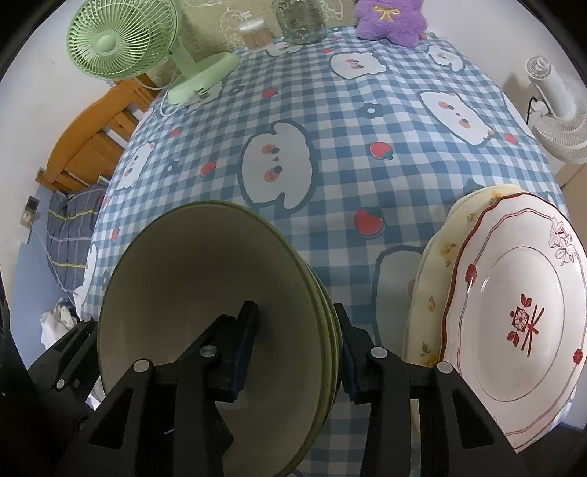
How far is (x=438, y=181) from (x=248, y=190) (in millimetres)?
174

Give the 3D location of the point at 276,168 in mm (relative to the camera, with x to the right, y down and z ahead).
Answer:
(-14, -80, 206)

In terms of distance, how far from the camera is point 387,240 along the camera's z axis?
16.0cm

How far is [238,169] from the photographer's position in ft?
0.718

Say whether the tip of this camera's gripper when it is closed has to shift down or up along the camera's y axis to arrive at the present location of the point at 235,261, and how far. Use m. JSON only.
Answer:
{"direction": "up", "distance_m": 0.032}

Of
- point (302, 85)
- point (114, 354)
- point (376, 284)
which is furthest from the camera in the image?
point (302, 85)

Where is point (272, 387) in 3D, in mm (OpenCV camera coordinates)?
(-10, 72, 105)

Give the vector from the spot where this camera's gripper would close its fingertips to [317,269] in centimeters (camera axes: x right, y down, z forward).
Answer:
(1.8, -2.3, 3.8)

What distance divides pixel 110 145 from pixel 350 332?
36.49 inches

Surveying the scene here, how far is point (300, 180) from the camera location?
0.640 ft

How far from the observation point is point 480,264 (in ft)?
0.313

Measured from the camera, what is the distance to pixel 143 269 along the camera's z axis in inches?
4.08

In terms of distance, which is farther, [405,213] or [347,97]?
[347,97]

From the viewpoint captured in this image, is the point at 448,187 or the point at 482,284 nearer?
the point at 482,284

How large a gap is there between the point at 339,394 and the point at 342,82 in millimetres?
335

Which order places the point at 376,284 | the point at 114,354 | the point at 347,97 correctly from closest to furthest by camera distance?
the point at 114,354, the point at 376,284, the point at 347,97

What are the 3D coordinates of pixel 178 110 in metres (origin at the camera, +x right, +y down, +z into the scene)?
(-0.204, -0.255, 0.312)

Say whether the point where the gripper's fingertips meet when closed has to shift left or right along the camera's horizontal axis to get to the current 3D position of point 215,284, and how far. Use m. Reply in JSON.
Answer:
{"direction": "left", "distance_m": 0.043}

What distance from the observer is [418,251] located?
150 mm

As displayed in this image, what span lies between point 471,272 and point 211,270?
143mm

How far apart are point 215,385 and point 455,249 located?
13.4cm

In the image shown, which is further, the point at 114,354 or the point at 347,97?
the point at 347,97

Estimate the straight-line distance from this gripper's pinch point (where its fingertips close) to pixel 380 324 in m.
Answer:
0.064

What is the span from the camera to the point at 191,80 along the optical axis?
1.018ft

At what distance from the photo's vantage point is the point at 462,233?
107 millimetres

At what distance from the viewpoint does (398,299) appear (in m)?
0.146

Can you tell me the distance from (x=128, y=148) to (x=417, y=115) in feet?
1.594
